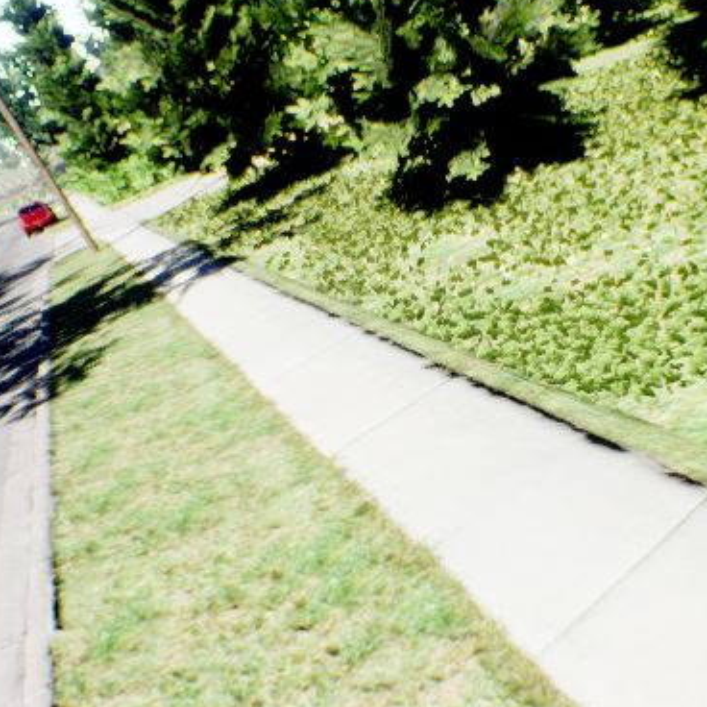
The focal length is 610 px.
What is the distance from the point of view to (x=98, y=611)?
12.9ft

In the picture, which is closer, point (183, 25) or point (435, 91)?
point (435, 91)

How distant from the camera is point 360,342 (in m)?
5.92

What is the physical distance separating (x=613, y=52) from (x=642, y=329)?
16173 millimetres

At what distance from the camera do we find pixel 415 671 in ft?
8.46

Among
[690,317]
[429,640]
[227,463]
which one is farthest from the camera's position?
[227,463]

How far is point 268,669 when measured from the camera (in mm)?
2950

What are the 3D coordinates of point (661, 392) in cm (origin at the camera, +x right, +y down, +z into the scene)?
(192, 25, 360)

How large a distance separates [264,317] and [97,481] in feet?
9.51

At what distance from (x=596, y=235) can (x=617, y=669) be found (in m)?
4.79

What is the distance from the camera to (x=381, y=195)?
39.4 feet

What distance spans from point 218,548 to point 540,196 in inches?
244

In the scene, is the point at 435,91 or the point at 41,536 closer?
the point at 41,536

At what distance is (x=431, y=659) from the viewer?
8.51 ft

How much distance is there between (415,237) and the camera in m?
8.51

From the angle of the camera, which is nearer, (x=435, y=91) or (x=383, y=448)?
(x=383, y=448)

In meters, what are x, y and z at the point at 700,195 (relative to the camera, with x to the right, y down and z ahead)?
(3.51, -1.60, 5.86)

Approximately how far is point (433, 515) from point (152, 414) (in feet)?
12.8

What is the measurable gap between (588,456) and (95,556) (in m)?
3.43

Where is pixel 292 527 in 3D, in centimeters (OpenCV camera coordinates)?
(-36, 108, 383)

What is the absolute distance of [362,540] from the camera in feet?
11.3

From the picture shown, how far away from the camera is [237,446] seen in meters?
5.08

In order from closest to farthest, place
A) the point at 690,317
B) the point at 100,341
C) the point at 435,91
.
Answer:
1. the point at 690,317
2. the point at 435,91
3. the point at 100,341
